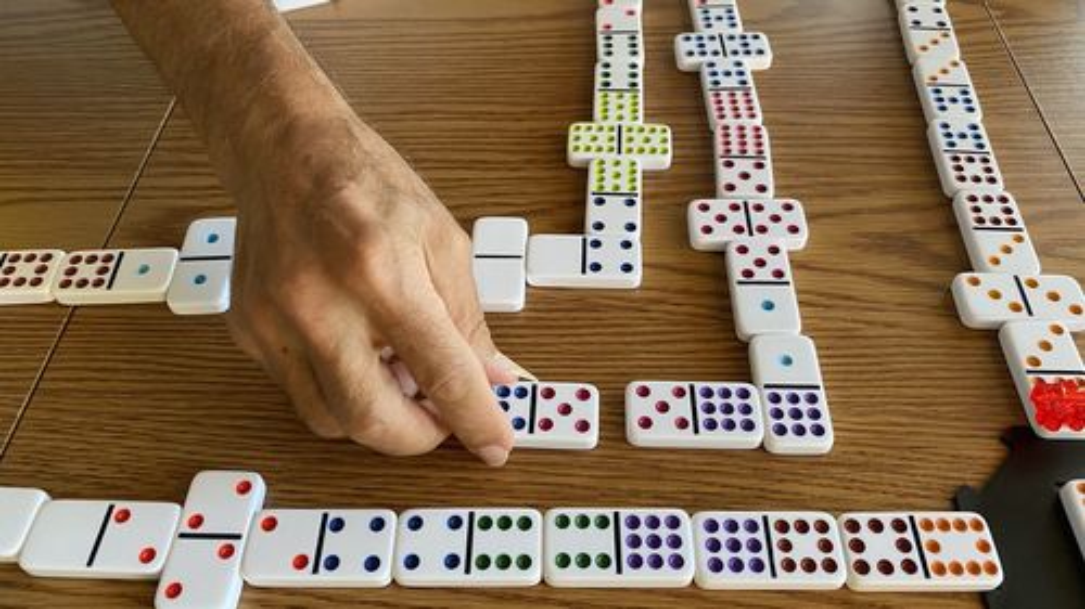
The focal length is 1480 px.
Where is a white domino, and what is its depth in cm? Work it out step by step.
Position in the image: (918, 551)
Opposite edges: (845, 547), (997, 558)
Apparent size = sqrt((997 - 845)**2 + (558 - 547)**2) = 152 px
True size ~ 5.0 cm
Distance from the camera = focal length * true size / apparent size = 1480 * 5.0 / 152 = 48.7 cm
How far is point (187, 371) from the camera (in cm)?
54.6
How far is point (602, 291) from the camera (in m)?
0.570
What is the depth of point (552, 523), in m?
0.495
